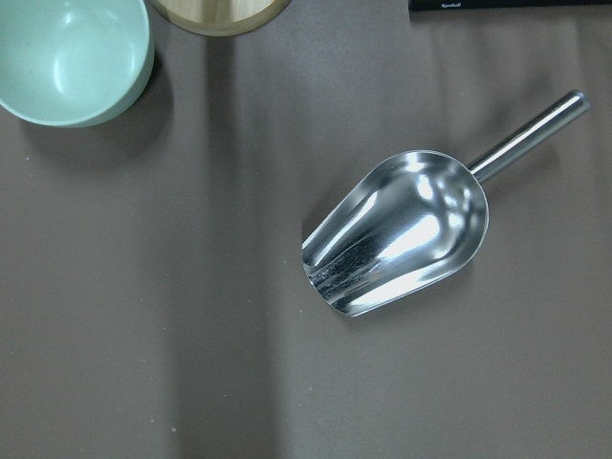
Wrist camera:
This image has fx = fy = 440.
Please report the distance between the lens and the point at (576, 175).
=> 35.7 cm
Along the viewing direction, how far away is the point at (397, 26)?
=> 37.2 cm
Please tell me the depth of the point at (517, 54) as seen from the camera.
=> 36.5 cm
Measure how far the point at (572, 402) and the point at (462, 214) are from each other.
=> 17.6 cm
How much distance lies between the point at (397, 26) and the point at (362, 404), point to point?
=> 31.4 cm
